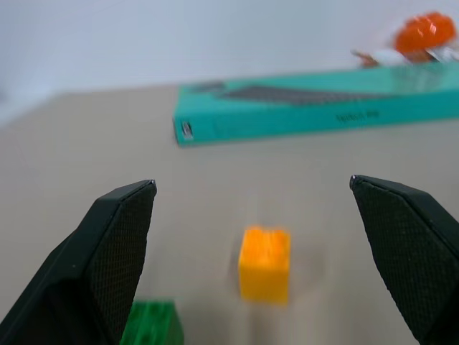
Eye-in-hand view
In reality, the yellow-orange cube at (265, 263) is 3.1 cm wide.
In real life, the yellow-orange cube at (265, 263) is about 4.8 cm long.
Comparing the yellow-orange cube at (265, 263) and the green cube at (151, 332), the more distant object is the yellow-orange cube.
